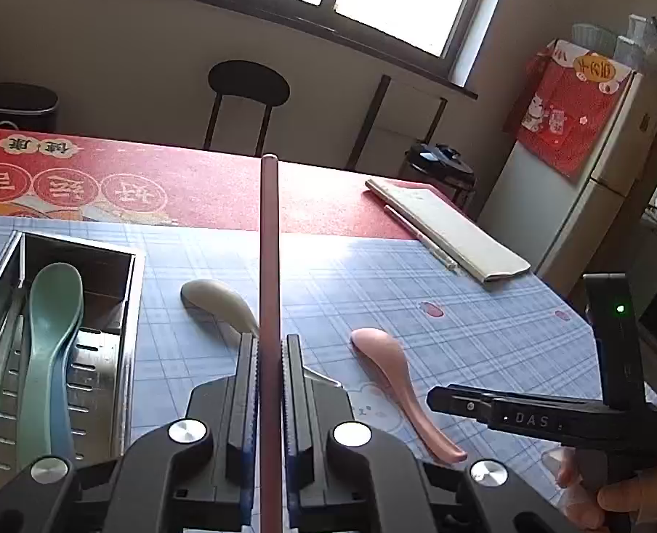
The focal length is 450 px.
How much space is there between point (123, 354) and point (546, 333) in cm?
50.1

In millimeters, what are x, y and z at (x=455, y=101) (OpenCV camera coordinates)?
(559, -689, 1773)

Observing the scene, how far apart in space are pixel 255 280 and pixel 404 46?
1.557 meters

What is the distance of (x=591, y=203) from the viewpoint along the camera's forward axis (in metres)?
1.668

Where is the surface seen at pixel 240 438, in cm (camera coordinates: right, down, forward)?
(-1.5, 3.1, 7.6)

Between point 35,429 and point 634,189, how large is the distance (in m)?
2.437

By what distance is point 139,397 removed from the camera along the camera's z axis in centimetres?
24.0

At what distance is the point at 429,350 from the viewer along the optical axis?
401 millimetres

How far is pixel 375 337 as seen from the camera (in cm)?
35.7

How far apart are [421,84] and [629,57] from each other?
3.155ft

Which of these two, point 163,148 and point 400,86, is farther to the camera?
point 400,86

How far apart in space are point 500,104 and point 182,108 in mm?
1450

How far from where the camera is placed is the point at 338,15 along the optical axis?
1.406 m

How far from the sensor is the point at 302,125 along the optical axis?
1474mm

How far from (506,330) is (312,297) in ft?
0.798

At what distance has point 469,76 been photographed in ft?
5.702

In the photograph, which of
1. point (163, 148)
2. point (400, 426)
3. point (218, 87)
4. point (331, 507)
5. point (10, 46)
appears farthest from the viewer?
point (218, 87)

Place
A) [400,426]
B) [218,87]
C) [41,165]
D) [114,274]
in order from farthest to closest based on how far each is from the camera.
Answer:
[218,87], [41,165], [400,426], [114,274]

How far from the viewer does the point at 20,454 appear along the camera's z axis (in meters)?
0.159

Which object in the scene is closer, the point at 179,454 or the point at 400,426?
the point at 179,454

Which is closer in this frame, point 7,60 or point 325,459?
point 325,459

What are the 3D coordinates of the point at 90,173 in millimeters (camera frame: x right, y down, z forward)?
(-252, -97, 422)

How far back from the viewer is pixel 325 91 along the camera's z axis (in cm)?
144.1
